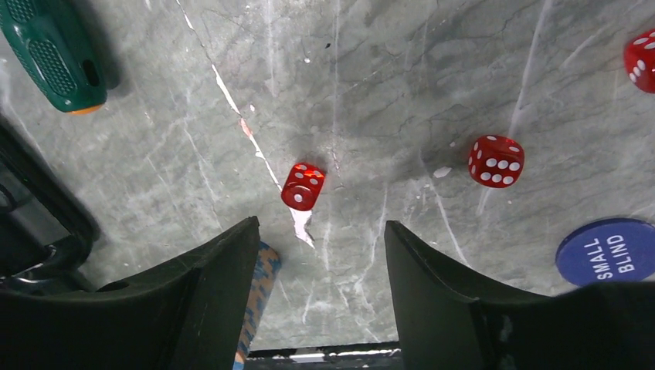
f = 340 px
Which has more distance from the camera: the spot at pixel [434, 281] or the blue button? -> the blue button
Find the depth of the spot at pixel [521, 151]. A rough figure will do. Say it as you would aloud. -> one hundred thirty-eight millimetres
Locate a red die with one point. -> [303, 186]
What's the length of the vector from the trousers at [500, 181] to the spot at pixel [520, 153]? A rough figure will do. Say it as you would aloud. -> not in this picture
